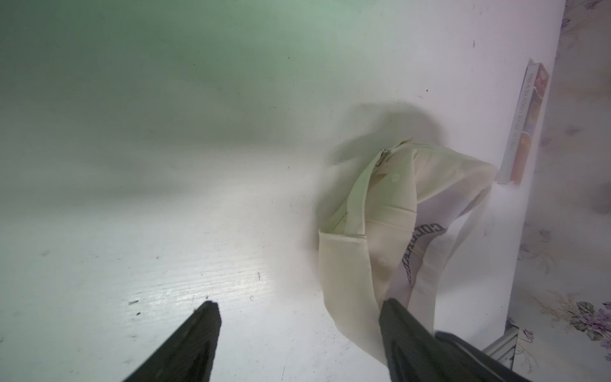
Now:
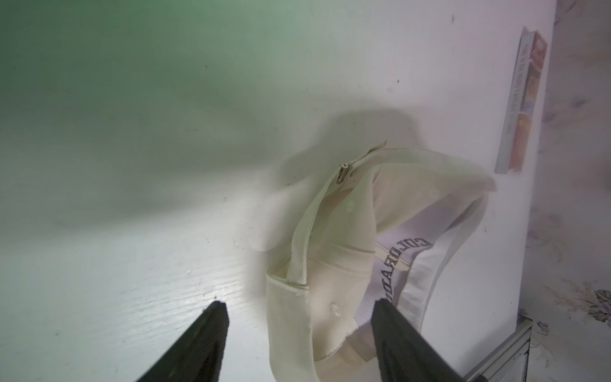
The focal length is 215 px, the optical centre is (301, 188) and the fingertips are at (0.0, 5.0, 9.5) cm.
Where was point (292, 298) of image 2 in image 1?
[352, 246]
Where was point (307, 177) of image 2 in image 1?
[351, 159]
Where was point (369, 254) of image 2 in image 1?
[413, 213]
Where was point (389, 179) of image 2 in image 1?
[425, 159]
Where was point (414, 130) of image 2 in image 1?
[436, 134]
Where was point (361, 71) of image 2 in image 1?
[399, 78]
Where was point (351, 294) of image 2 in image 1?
[398, 245]
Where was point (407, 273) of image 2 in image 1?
[422, 256]
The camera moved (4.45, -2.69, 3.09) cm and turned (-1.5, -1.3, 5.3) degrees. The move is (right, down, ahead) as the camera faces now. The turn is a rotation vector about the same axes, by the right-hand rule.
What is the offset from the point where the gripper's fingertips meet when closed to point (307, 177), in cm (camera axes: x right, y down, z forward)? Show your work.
In image 1: (351, 159)
Lens distortion: small
Without the rotation = (351, 159) rotated by (1.5, 1.3, -5.3) degrees = (353, 148)
Parallax in x = 353 - 307 = 46 px
Pixels from centre = 353 - 301 = 52 px
Depth = (focal length * move right - pixels from centre * move ahead) / parallax = (215 * 4.45 - 52 * 3.09) / 46 = (956.75 - 160.68) / 46 = 796.07 / 46 = 17.3 cm
Right of the camera = (x - centre x) * depth / focal length = (307 - 301) * 17.3 / 215 = 0.5 cm
Down from the camera = (y - centre y) * depth / focal length = (177 - 188) * 17.3 / 215 = -0.9 cm
From the fingertips = (right, down, depth) - fingertips = (0.5, -0.9, 17.3) - (0.0, 5.0, 9.5) = (0.5, -5.9, 7.8) cm
Between the fingers? no
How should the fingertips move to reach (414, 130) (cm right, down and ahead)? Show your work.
In image 1: (436, 134)
Lens distortion: small
Without the rotation = (436, 134) rotated by (1.5, 1.3, -5.3) degrees = (438, 114)
Parallax in x = 438 - 414 = 24 px
Pixels from centre = 438 - 301 = 137 px
Depth = (focal length * move right - pixels from centre * move ahead) / parallax = (215 * 4.45 - 137 * 3.09) / 24 = (956.75 - 423.33) / 24 = 533.42 / 24 = 22.2 cm
Right of the camera ~ 11.7 cm
Down from the camera ~ -5.6 cm
From the fingertips = (right, down, depth) - fingertips = (11.7, -5.6, 22.2) - (0.0, 5.0, 9.5) = (11.7, -10.6, 12.7) cm
Between the fingers? no
